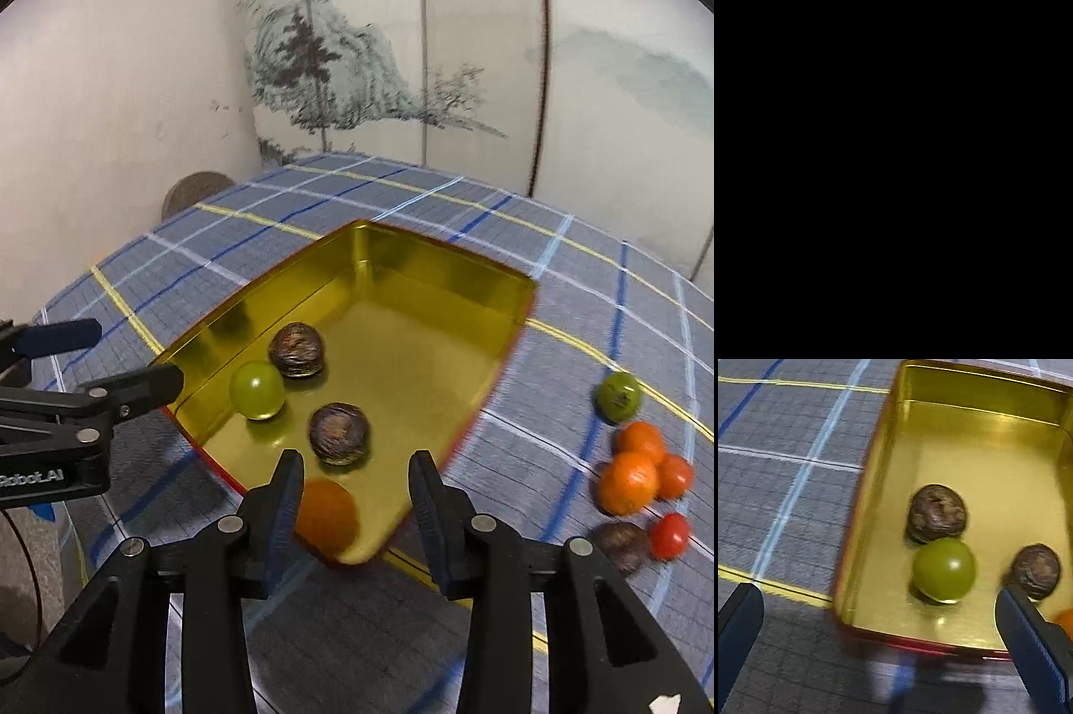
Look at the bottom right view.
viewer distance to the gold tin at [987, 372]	27.7 cm
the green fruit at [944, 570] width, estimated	3.6 cm
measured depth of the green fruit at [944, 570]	17.3 cm
